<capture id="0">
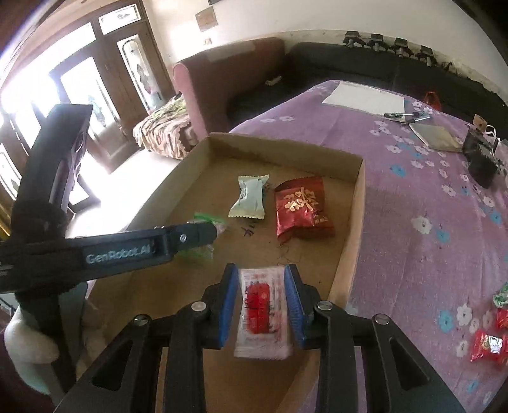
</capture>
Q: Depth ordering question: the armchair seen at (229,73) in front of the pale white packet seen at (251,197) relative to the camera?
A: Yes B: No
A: B: No
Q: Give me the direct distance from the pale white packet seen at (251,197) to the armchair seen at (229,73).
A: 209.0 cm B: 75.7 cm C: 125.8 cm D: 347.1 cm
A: C: 125.8 cm
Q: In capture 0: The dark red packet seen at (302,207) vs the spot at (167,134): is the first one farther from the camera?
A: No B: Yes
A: A: No
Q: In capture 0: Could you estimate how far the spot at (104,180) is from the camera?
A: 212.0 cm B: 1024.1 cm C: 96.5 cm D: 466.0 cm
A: A: 212.0 cm
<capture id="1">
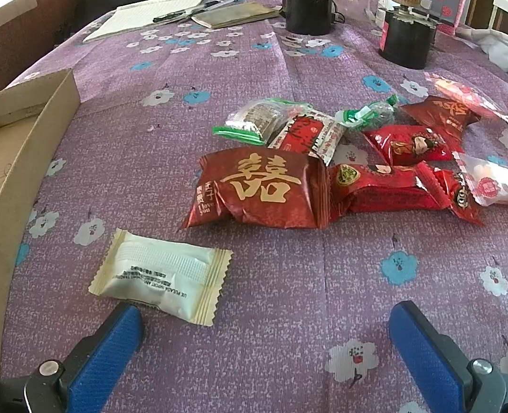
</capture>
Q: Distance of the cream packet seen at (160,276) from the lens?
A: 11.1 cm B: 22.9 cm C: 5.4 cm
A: A: 11.1 cm
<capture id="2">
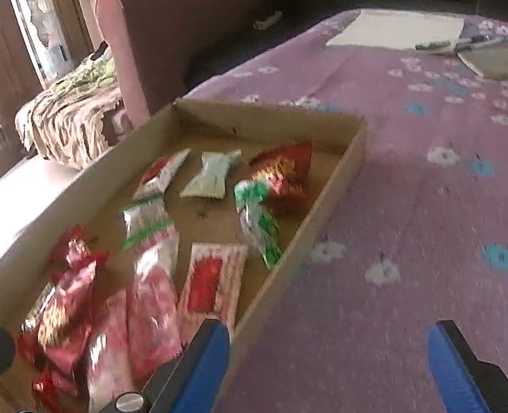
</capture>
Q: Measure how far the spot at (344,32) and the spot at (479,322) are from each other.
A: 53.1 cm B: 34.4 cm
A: A: 53.1 cm
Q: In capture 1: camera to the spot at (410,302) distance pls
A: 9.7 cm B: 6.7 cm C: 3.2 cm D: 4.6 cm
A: A: 9.7 cm
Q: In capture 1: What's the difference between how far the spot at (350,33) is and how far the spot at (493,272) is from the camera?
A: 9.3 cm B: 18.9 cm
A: B: 18.9 cm
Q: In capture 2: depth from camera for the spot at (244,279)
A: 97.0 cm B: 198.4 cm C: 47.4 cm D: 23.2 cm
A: D: 23.2 cm
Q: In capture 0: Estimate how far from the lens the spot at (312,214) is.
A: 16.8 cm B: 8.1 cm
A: A: 16.8 cm
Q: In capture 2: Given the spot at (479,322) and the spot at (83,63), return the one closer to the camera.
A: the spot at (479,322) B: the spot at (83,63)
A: A: the spot at (479,322)
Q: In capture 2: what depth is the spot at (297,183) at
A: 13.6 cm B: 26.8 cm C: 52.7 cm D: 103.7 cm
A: B: 26.8 cm
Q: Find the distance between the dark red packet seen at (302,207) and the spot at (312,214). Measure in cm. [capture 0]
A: 1.3 cm
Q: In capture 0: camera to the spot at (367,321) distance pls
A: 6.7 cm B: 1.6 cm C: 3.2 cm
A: A: 6.7 cm
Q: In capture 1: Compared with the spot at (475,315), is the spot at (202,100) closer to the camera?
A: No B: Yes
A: A: No
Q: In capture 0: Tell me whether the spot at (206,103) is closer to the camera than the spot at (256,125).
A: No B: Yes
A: A: No
